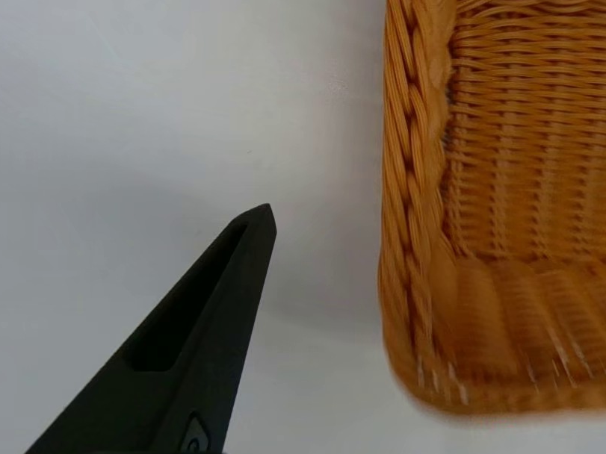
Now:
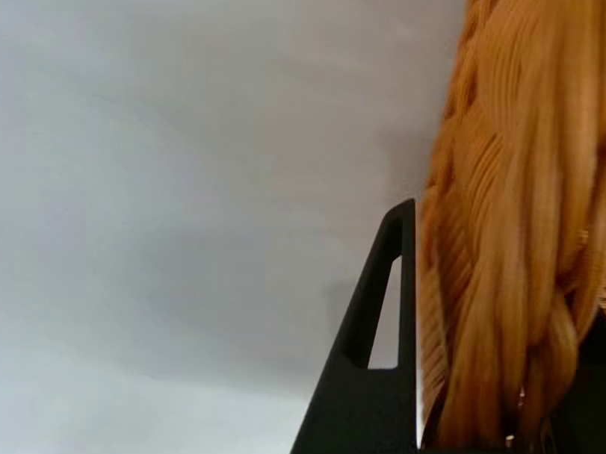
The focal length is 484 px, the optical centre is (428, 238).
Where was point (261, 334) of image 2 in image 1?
[339, 327]
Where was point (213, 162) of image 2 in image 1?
[314, 202]
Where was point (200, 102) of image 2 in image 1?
[308, 167]
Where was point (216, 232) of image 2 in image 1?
[313, 247]
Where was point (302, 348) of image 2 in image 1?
[368, 342]
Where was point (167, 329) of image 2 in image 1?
[281, 318]
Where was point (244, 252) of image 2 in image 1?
[330, 262]
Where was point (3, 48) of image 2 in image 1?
[221, 144]
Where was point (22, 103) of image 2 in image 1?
[224, 171]
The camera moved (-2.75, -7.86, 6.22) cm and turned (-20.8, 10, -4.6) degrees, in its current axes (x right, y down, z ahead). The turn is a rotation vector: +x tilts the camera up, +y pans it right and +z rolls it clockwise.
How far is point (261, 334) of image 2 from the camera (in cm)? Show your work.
Match in image 1: (339, 327)
Lens distortion: small
Without the rotation = (339, 327) rotated by (20.8, -10, 4.6) degrees = (247, 138)
Parallax in y = 138 - 334 = -196 px
Pixels from centre = 138 - 238 = -100 px
Depth = (focal length * move down - pixels from centre * move ahead) / parallax = (484 * (-7.86) - (-100) * 6.22) / (-196) = (-3804.24 - (-622)) / (-196) = -3182.24 / (-196) = 16.2 cm
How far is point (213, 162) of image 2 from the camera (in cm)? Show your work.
Match in image 1: (314, 202)
Lens distortion: small
Without the rotation = (314, 202) rotated by (20.8, -10, 4.6) degrees = (213, -12)
Parallax in y = -12 - 162 = -174 px
Pixels from centre = -12 - 238 = -250 px
Depth = (focal length * move down - pixels from centre * move ahead) / parallax = (484 * (-7.86) - (-250) * 6.22) / (-174) = (-3804.24 - (-1555)) / (-174) = -2249.24 / (-174) = 12.9 cm
